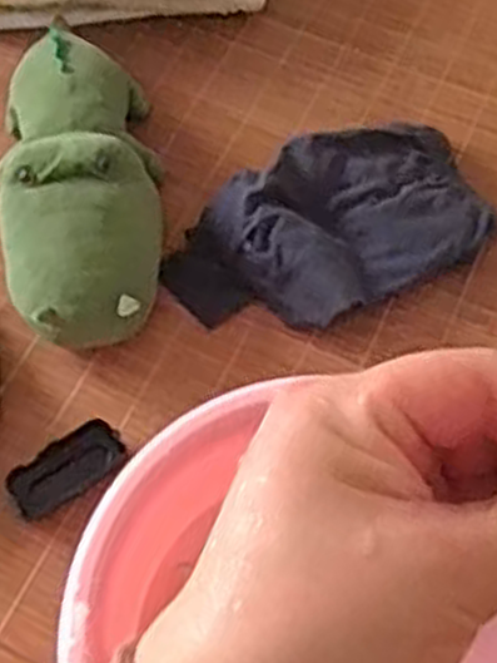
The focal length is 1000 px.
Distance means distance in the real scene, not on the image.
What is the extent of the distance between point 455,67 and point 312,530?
109.9 centimetres

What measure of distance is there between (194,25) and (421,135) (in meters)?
0.337

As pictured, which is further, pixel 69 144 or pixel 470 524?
pixel 69 144

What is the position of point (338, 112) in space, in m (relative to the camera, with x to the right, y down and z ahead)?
(0.108, -0.262, 1.183)

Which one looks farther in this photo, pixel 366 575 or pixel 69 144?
pixel 69 144

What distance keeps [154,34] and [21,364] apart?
480 millimetres

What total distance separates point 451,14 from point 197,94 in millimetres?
351

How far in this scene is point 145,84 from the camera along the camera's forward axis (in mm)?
1190

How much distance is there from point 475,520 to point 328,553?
0.032m

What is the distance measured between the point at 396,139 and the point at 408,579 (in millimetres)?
952

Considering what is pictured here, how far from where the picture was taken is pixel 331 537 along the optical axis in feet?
0.658

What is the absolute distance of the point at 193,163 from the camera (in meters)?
1.132

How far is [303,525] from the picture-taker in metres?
0.203

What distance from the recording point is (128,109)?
3.719 ft

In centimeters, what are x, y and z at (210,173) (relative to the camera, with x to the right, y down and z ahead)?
(-4.3, -18.0, 113.1)

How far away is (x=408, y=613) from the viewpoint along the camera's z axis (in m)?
0.199

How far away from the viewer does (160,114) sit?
3.834 ft

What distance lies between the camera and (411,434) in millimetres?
217

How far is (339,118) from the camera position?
1.176 metres

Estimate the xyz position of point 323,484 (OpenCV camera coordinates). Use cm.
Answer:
(1.5, 3.0, 20.6)
